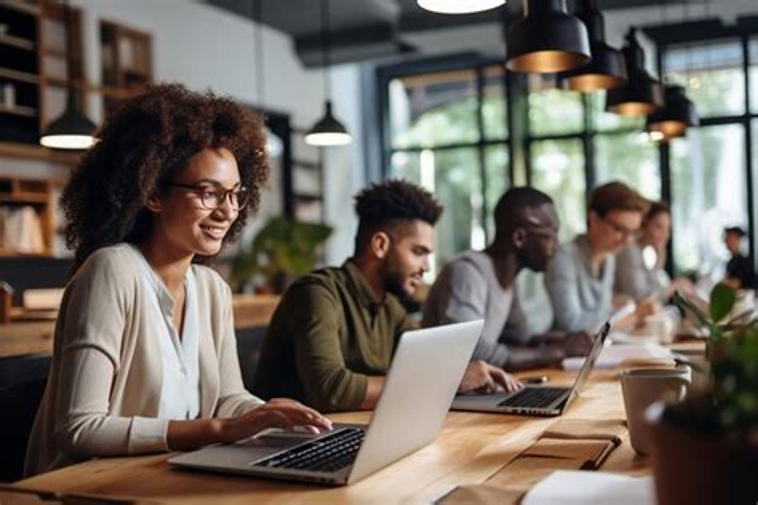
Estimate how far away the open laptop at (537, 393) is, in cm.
190.5
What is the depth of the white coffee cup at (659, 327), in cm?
329.9
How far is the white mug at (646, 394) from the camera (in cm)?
139.6
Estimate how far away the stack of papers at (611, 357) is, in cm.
261.7
